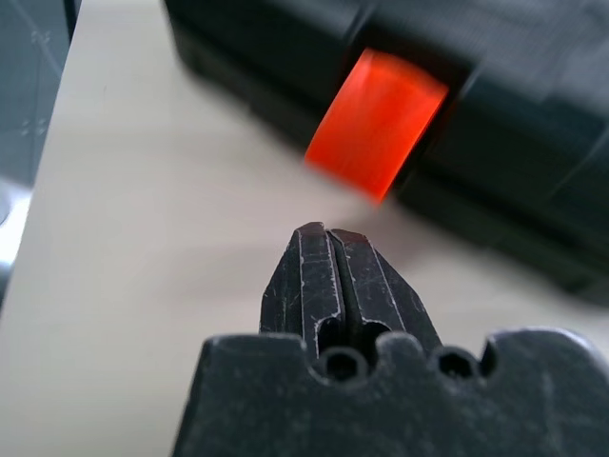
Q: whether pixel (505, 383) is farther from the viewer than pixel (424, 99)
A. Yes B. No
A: B.
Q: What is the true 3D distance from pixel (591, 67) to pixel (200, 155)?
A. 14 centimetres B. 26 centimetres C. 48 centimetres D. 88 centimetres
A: A.
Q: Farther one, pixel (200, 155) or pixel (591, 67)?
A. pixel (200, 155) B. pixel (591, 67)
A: A.
